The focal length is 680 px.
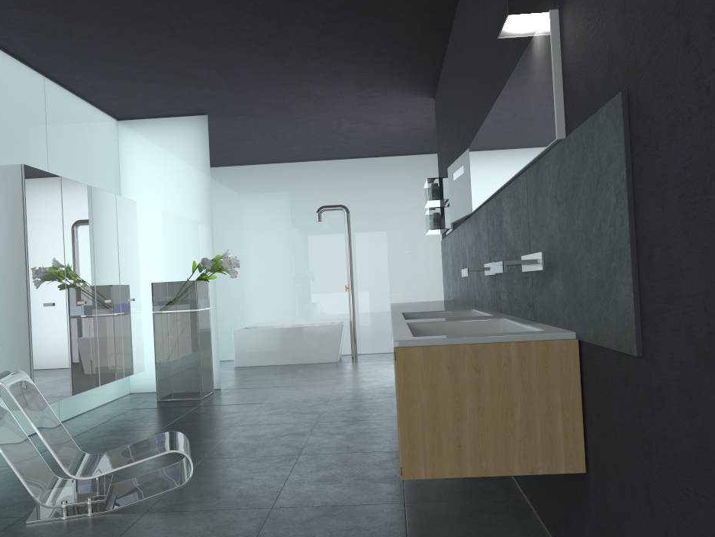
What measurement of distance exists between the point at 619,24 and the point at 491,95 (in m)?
2.49

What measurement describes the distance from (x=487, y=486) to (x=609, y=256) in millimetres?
2495

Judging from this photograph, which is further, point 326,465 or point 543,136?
point 326,465

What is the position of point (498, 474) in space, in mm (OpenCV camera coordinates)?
(562, 820, 2685)

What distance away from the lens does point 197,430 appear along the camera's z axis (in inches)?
258

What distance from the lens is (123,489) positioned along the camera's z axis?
14.9ft

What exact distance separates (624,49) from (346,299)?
11.1 metres

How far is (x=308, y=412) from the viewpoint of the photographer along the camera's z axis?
23.6 feet

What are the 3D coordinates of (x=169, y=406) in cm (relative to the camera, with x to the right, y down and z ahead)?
(-223, 164, 802)

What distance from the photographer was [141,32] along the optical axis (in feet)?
20.8

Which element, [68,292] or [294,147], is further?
[294,147]

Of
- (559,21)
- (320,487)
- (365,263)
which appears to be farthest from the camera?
(365,263)

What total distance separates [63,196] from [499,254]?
4634 mm

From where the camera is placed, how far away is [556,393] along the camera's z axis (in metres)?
2.68

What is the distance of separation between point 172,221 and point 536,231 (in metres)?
6.95

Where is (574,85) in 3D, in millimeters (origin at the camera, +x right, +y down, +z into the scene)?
(832, -697, 2596)

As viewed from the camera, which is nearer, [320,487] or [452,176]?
[320,487]

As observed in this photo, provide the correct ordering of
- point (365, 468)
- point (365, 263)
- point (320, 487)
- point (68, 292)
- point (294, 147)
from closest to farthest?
point (320, 487), point (365, 468), point (68, 292), point (294, 147), point (365, 263)

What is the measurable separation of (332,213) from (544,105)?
1023cm

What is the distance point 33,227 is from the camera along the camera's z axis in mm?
6232

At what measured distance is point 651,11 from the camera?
1.85m

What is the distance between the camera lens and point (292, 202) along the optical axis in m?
13.1

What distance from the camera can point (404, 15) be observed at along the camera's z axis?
248 inches
